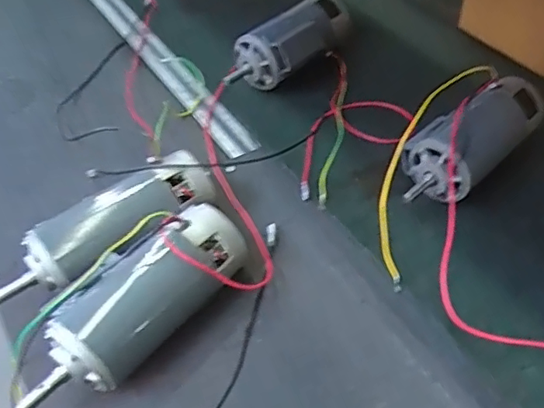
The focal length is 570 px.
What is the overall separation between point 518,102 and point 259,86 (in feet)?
1.191

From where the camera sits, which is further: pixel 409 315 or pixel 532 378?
pixel 409 315

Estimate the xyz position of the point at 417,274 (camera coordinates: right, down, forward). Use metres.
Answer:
(0.154, 0.075, 0.583)

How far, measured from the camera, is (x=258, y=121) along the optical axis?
85.9 cm

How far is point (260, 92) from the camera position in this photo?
33.23 inches

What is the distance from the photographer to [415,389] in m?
0.491

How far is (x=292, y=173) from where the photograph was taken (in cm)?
67.1

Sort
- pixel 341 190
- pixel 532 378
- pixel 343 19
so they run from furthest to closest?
1. pixel 343 19
2. pixel 341 190
3. pixel 532 378

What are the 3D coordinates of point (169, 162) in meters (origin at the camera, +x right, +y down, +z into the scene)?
(-0.106, -0.044, 0.622)

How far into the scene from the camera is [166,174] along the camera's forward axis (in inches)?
24.43

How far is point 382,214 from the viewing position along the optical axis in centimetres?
62.3

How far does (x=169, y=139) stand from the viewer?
770mm

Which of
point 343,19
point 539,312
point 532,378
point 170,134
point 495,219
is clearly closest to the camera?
point 532,378

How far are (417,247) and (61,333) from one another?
0.354 meters

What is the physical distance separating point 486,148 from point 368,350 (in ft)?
0.969

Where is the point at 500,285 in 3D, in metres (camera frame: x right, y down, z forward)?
(0.233, 0.083, 0.552)

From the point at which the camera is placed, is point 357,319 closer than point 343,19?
Yes

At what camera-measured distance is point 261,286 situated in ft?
1.871

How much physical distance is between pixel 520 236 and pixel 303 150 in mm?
265

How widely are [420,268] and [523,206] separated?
0.142 meters

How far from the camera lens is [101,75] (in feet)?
2.984

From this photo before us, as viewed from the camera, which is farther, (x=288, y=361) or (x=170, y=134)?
(x=170, y=134)

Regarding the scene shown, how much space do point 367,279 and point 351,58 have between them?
44.1 cm
